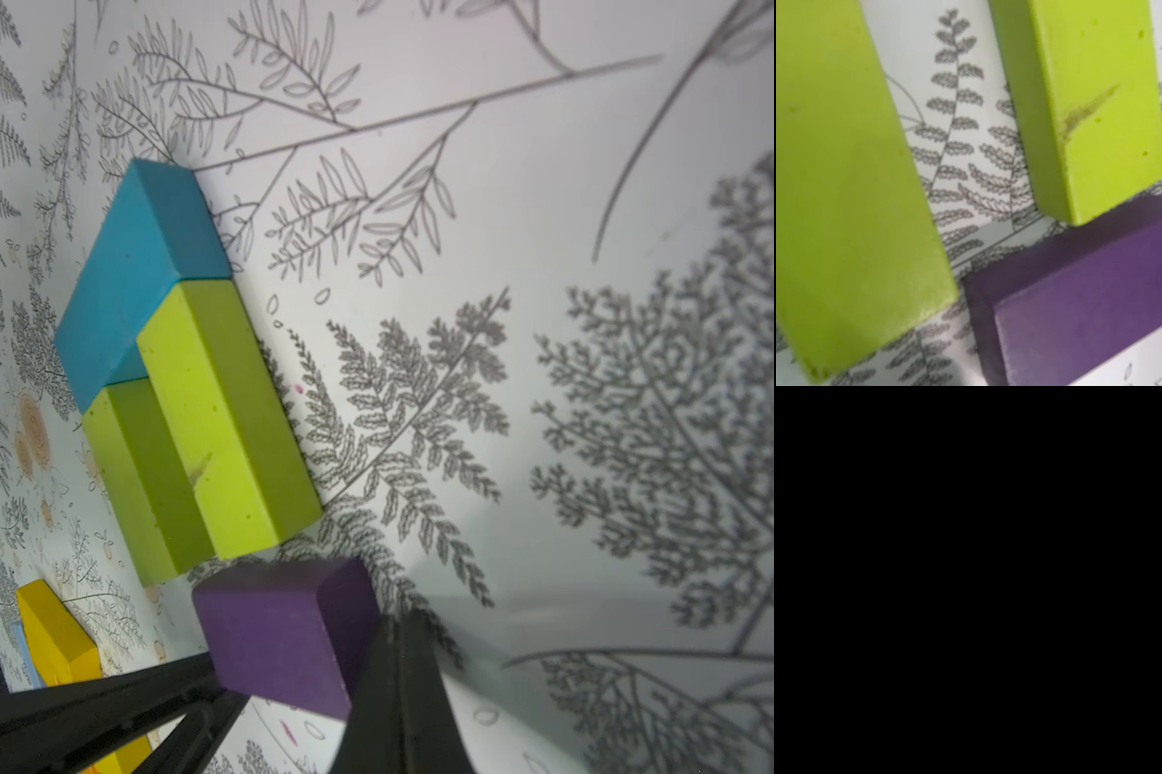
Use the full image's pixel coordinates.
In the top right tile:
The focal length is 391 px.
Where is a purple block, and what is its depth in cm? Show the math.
Position in the image: (1081, 301)
Endpoints: (1059, 233), (1117, 353)
Span in the image = √((1117 − 1059)² + (353 − 233)²) = 133 px
Real span ≈ 3.1 cm
Distance from the camera = focal length × real span / span in the image = 391 × 3.1 / 133 = 9.1 cm
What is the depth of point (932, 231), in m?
0.07
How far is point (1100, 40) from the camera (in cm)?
7.8
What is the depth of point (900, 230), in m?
0.07
